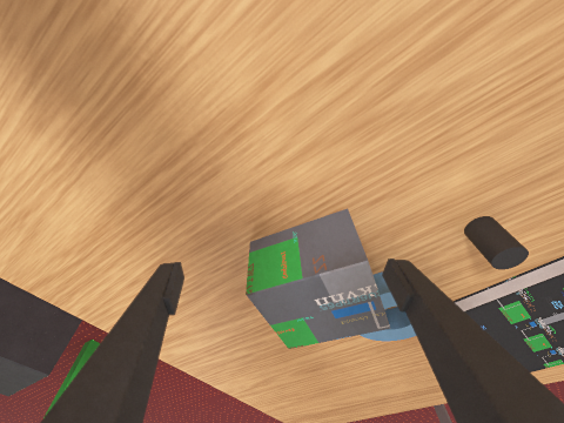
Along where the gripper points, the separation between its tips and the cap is 2 inches.
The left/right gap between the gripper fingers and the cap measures 5 inches to the right.
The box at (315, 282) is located 2 inches from the end effector's fingertips.
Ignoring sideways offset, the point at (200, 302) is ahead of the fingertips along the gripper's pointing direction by 3 inches.
